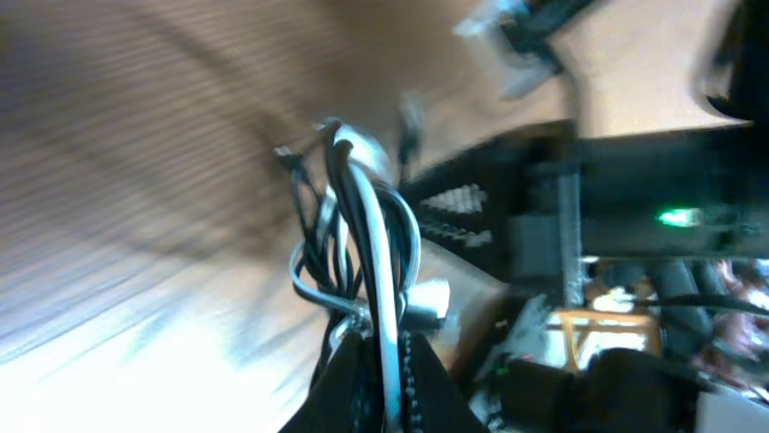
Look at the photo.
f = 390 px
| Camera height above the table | 20.9 cm |
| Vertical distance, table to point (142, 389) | 0.0 cm |
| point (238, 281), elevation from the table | 0.0 cm |
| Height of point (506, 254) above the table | 12.8 cm |
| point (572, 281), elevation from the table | 15.5 cm |
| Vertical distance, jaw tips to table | 14.1 cm |
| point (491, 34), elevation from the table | 13.1 cm |
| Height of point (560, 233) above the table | 15.4 cm |
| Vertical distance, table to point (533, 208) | 14.5 cm |
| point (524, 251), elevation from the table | 13.8 cm |
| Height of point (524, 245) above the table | 13.9 cm |
